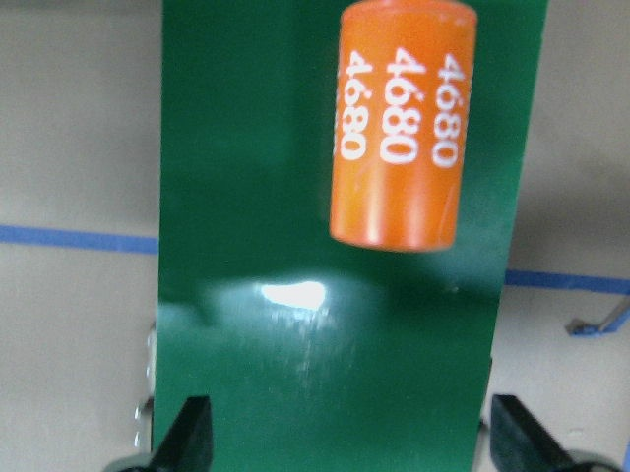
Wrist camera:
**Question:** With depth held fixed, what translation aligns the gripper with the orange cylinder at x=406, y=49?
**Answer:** Approximately 0.015 metres right and 0.117 metres up.

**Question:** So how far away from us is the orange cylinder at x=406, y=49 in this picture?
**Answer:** The orange cylinder at x=406, y=49 sits about 0.140 metres away.

